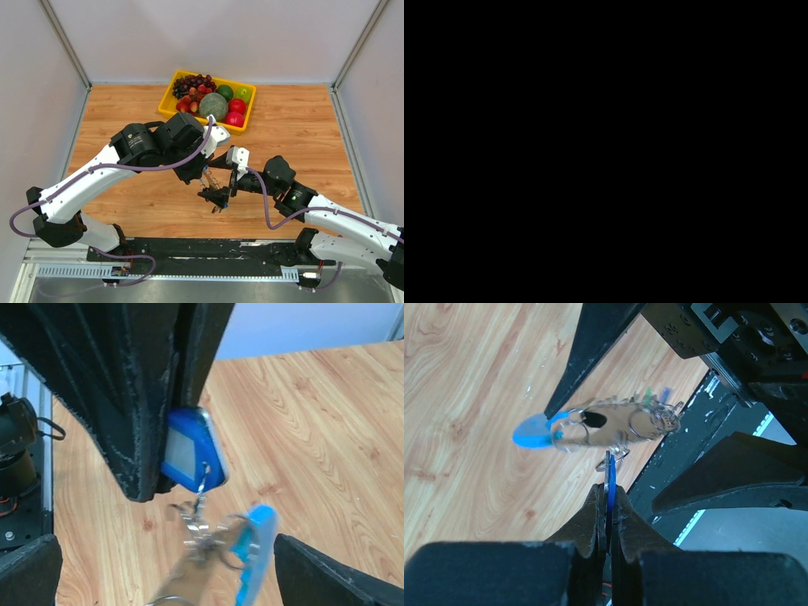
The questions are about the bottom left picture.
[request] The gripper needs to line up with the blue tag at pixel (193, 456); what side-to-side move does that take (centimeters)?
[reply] Right 1.2 cm.
